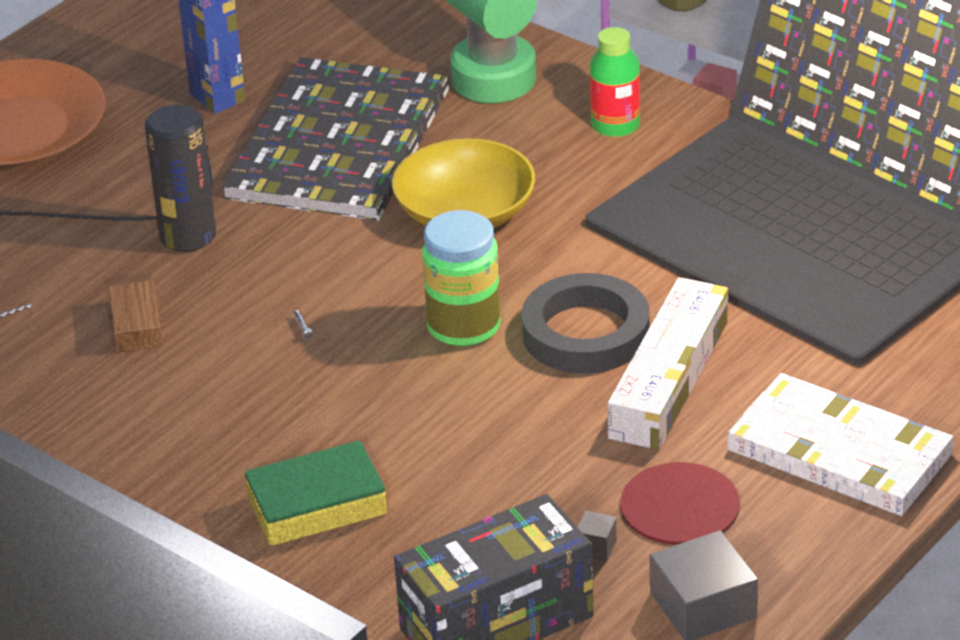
Operator: The box at pixel (x=667, y=364): less than 1 meter from camera? True or false?
Robot: False.
Operator: So how far away from us is the bottle at pixel (x=614, y=85) in this picture (meters)?
Robot: 2.85 meters.
Operator: Tell me how far into the scene the bowl at pixel (x=464, y=180) sits, measured from the camera. [meters]
Robot: 2.83 meters.
